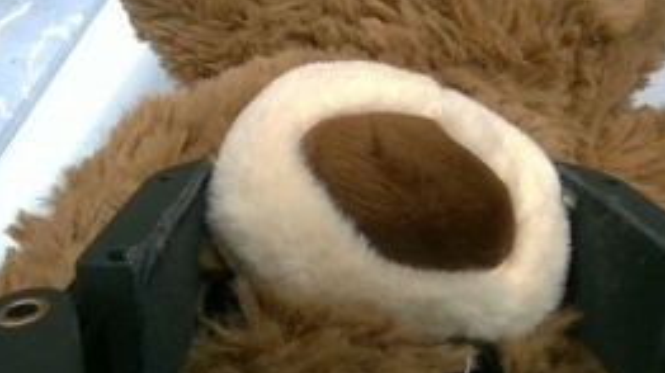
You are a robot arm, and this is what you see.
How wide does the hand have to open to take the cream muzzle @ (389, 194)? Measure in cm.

About 6 centimeters.

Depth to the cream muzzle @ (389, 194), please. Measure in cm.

The camera is 9 centimeters from the cream muzzle @ (389, 194).

